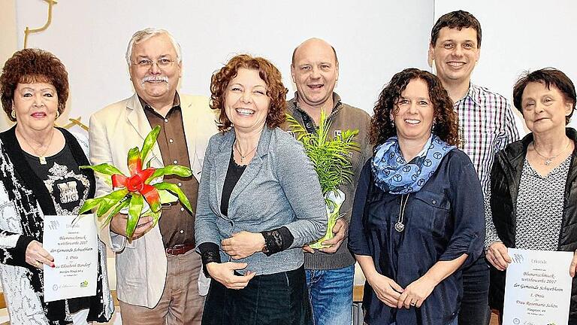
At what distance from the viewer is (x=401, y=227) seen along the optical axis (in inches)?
88.6

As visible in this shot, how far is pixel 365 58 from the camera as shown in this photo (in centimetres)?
441

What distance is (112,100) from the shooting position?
4.57m

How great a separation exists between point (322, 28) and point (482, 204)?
250 centimetres

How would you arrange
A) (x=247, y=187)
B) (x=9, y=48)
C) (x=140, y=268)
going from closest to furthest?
(x=247, y=187) → (x=140, y=268) → (x=9, y=48)

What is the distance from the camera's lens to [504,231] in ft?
8.20

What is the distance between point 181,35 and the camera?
14.6ft

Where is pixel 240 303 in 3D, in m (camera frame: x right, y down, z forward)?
(-0.18, 0.54, 2.19)

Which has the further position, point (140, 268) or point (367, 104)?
point (367, 104)

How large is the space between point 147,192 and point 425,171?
110 centimetres

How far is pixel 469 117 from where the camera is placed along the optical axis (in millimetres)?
2783

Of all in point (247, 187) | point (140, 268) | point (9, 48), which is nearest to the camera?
point (247, 187)

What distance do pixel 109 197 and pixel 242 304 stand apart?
26.4 inches

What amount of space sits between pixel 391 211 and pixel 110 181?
3.84ft

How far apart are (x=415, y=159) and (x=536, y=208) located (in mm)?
583

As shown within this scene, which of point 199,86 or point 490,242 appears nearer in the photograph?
point 490,242

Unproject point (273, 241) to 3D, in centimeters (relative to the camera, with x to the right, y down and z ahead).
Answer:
(-6, 29, 211)

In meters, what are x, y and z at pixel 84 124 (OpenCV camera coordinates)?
(-1.63, -0.30, 4.58)

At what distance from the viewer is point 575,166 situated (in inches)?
94.2

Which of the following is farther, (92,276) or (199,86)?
(199,86)

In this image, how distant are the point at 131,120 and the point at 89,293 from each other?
79 centimetres

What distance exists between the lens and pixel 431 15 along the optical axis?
4.33 meters

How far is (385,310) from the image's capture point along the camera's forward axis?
2.33 metres
